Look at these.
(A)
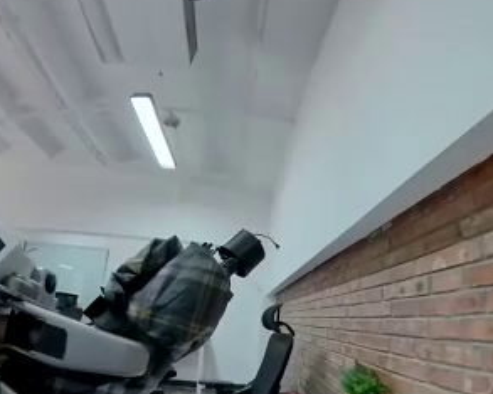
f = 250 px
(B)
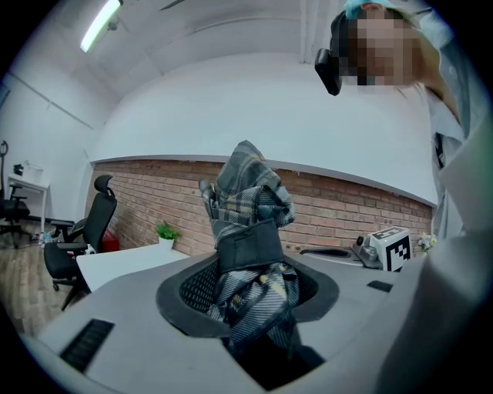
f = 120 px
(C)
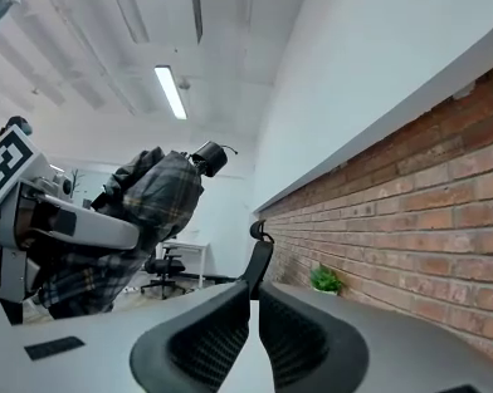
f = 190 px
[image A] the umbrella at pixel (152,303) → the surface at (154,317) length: 1cm
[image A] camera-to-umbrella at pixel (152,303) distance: 18cm
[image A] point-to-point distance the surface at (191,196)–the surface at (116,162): 151cm
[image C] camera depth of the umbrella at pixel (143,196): 18cm
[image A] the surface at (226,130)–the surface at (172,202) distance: 185cm
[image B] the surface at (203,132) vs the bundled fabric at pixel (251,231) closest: The bundled fabric at pixel (251,231)
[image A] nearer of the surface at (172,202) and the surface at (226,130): The surface at (226,130)
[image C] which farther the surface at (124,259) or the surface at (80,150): The surface at (80,150)
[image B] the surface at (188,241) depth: 77cm
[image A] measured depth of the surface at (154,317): 18cm
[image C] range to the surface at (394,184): 55cm
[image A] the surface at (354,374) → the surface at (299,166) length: 179cm
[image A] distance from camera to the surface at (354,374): 65cm
